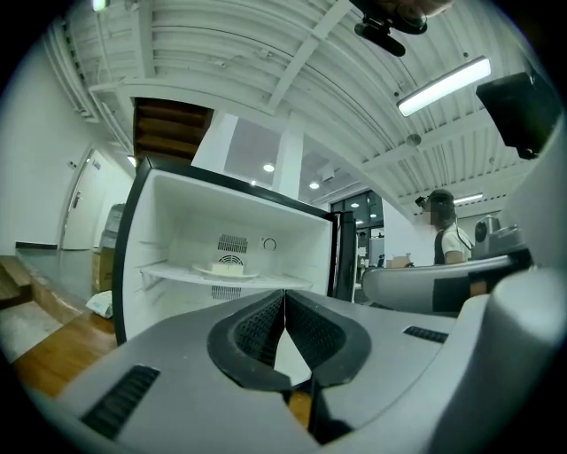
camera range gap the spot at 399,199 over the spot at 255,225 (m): 3.0
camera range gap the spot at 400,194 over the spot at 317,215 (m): 3.0
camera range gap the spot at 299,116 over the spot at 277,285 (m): 1.5
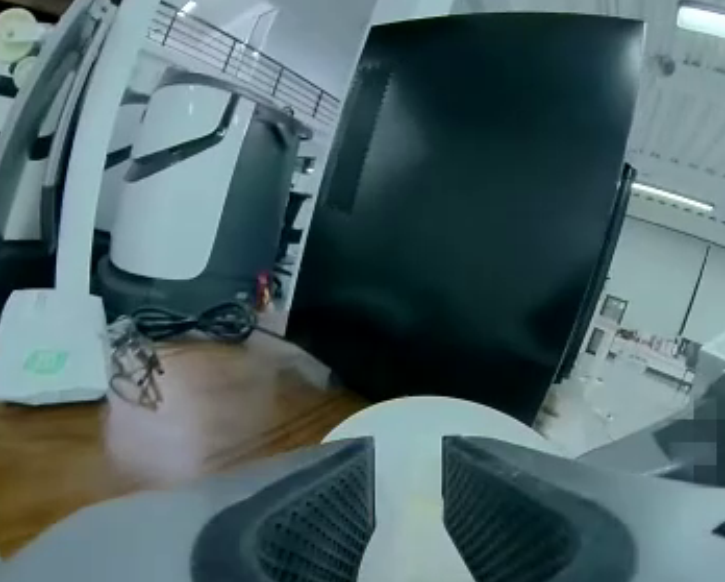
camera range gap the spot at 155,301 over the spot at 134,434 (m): 1.0
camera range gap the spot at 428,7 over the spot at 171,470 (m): 0.9
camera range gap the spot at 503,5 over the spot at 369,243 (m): 1.4
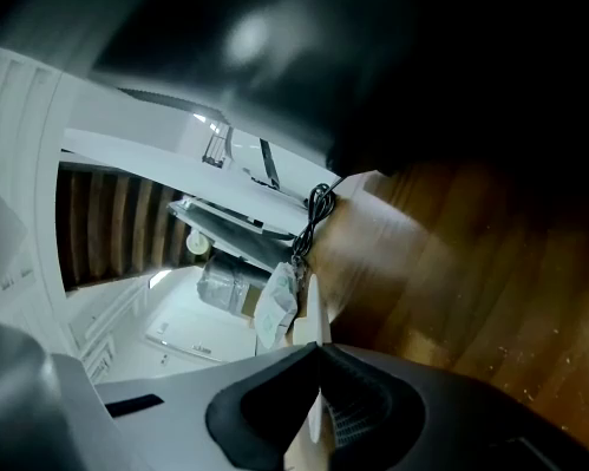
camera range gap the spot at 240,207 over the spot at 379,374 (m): 1.0
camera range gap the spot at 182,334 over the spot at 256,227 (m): 1.9
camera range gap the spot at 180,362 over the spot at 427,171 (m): 2.4
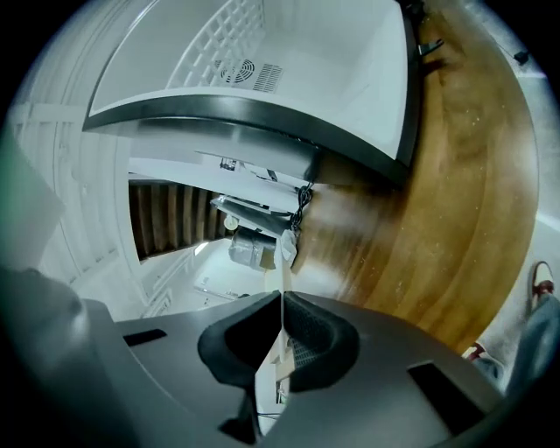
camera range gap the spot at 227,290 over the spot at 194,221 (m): 1.0
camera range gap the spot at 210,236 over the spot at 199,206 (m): 0.5
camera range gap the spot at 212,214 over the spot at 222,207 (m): 1.7
